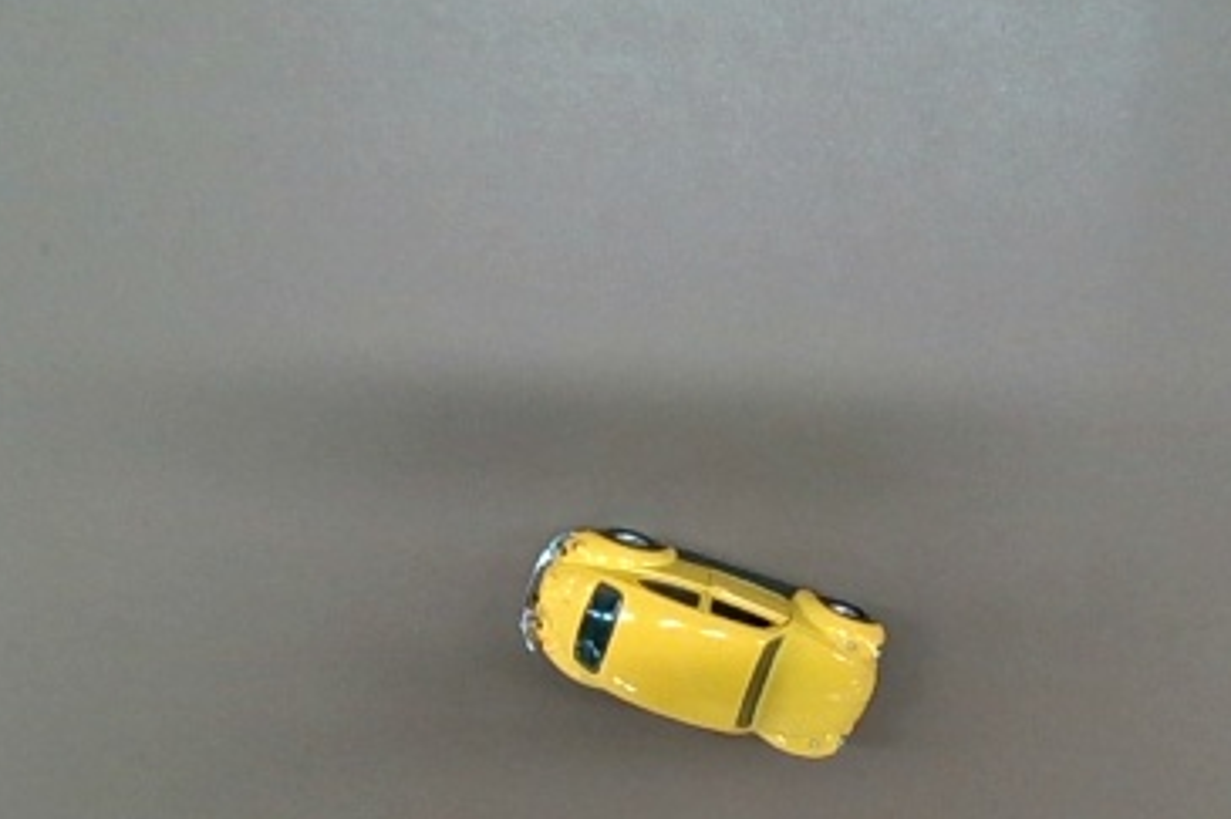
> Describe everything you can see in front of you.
A single shiny yellow toy car with rounded fenders and dark windows sits in the lower part of the view, slightly right of center. It rests at an angle on a plain gray surface. The rest of the view is empty apart from a blurry shadow running across the middle.
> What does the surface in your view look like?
It is a plain, smooth gray surface with a soft, dark shadow band across it.
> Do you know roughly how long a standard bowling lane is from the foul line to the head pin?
It is 60 feet, or about 18.3 meters, from the foul line to the head pin.
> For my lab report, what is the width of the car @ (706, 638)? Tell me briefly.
4.6 cm wide.
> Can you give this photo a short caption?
Yellow toy car on gray surface
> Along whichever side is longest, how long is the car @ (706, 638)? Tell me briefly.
I make the car @ (706, 638) about 10.7 cm.
